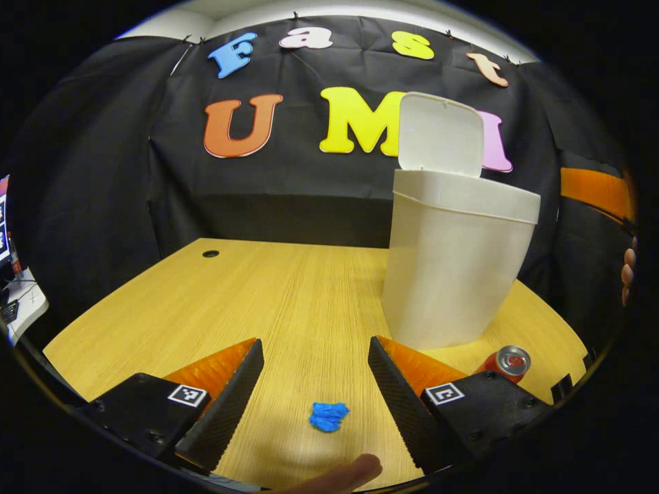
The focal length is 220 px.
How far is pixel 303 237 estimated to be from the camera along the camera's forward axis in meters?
0.709

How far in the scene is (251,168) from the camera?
635 millimetres

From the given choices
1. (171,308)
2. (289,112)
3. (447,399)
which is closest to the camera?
(447,399)

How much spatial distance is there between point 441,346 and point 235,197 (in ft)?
2.330

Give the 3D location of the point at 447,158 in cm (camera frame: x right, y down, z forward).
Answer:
(22.0, -18.7, 33.4)

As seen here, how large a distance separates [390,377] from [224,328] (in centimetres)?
30.0

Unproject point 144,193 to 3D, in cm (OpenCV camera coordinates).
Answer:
(-69.4, -24.2, 58.9)

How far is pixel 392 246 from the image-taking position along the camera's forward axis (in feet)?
1.166

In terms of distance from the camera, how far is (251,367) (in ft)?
0.350

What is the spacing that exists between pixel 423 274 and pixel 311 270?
0.335 meters

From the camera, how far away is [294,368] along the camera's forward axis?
24.7cm

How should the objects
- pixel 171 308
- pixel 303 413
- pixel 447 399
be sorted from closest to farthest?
pixel 447 399 < pixel 303 413 < pixel 171 308

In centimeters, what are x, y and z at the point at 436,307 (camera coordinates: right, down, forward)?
(13.8, 8.7, 24.9)

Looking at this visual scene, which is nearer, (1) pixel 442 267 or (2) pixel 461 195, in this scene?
(2) pixel 461 195

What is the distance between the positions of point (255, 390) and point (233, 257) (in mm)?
449

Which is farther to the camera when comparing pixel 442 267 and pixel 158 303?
pixel 158 303

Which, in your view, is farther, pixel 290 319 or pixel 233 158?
pixel 233 158

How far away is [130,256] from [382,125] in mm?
1047

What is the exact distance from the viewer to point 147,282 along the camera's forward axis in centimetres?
39.3

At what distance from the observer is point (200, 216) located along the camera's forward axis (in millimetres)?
671

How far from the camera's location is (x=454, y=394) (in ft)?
0.199

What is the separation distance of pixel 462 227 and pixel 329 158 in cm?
54.3

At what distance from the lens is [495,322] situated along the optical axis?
1.089ft
